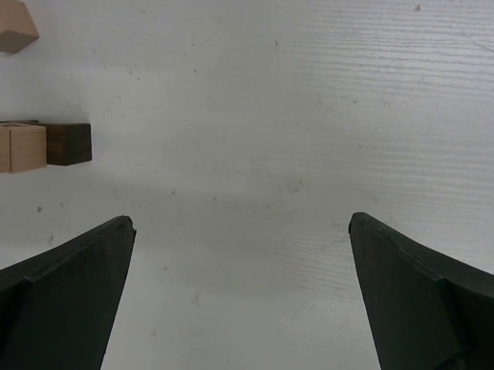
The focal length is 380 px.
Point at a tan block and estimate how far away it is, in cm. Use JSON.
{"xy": [28, 138], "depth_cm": 25.5}
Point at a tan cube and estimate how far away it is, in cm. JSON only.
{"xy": [0, 22], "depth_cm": 26.3}
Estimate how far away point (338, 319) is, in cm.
26.8
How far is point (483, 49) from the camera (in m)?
0.22
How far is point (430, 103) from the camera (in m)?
0.23
